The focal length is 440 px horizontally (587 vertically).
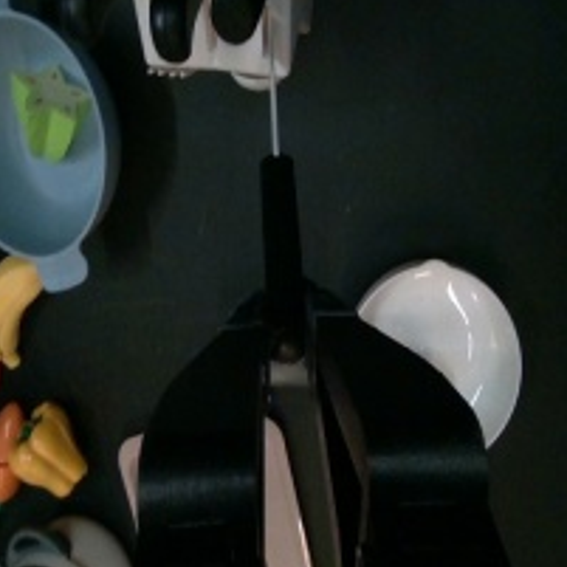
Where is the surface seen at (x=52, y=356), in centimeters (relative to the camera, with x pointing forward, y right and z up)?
(37.7, -20.1, -4.8)

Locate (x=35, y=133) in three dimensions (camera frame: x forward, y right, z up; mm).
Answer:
(283, -165, 74)

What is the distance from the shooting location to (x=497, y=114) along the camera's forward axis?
283 millimetres

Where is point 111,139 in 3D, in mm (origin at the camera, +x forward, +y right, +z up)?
(279, -111, 70)

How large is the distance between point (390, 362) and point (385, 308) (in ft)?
0.740

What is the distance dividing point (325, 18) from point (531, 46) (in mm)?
127

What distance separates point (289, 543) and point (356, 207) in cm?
22.7

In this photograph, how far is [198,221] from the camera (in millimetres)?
328

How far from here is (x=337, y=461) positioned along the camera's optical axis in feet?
0.371

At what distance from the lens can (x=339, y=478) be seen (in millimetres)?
111

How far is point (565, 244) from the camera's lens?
299 mm

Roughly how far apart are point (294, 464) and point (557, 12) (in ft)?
0.984

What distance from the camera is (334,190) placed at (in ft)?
1.014

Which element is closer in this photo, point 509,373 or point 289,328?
point 289,328

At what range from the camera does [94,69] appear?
273mm

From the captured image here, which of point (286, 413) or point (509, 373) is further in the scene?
point (286, 413)

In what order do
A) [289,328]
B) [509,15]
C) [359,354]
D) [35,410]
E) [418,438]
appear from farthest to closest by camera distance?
[35,410], [509,15], [289,328], [359,354], [418,438]

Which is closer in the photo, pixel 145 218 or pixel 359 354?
pixel 359 354

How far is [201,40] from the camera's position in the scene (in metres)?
0.195

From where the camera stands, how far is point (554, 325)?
0.313 meters

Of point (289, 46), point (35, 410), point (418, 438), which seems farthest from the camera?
point (35, 410)

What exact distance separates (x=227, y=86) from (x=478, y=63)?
6.40 inches
